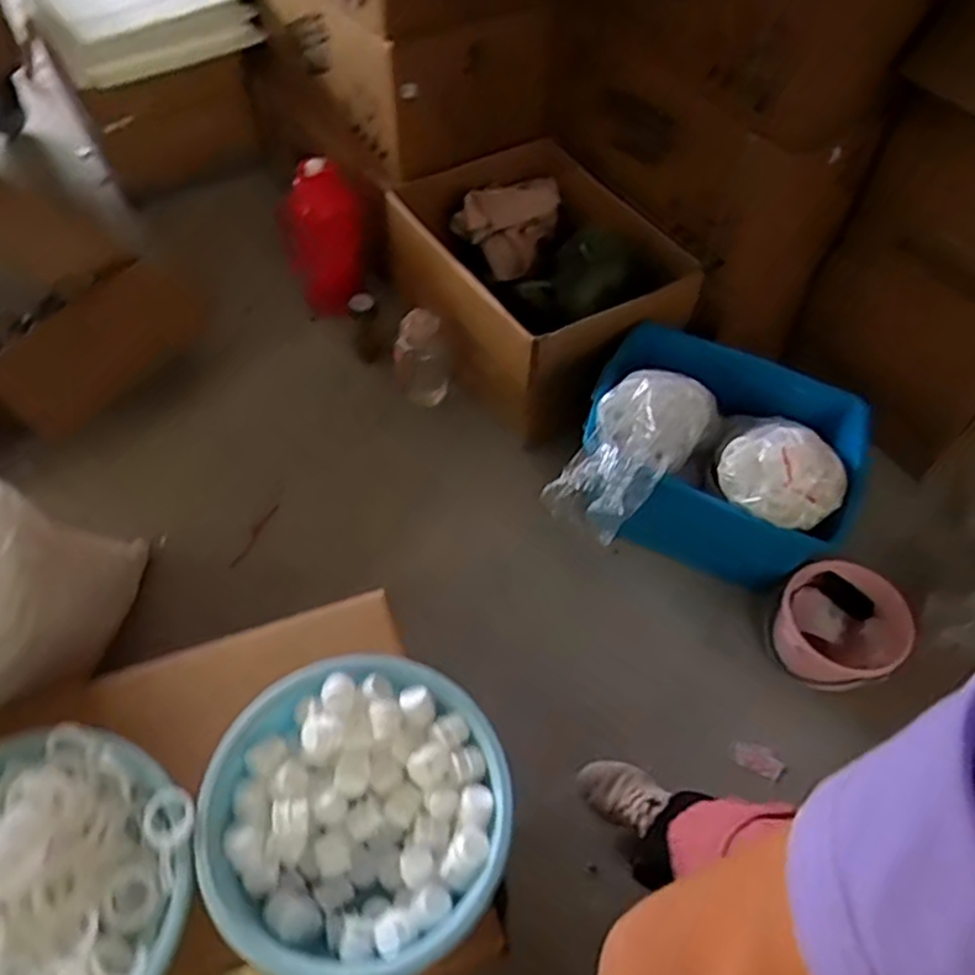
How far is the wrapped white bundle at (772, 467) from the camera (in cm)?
137.6
